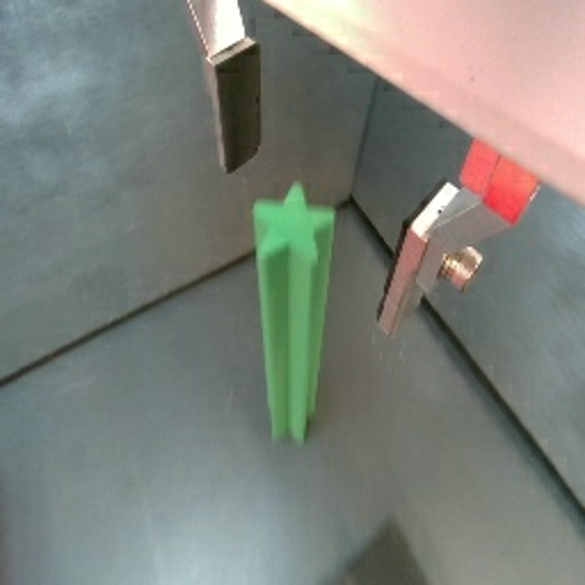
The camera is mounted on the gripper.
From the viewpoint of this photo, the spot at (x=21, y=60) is 10 in away.
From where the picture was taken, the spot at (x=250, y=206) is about 13 in away.
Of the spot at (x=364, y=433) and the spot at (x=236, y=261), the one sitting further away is the spot at (x=236, y=261).
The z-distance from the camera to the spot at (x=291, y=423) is 10 in.
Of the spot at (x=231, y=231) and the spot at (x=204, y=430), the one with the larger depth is the spot at (x=231, y=231).
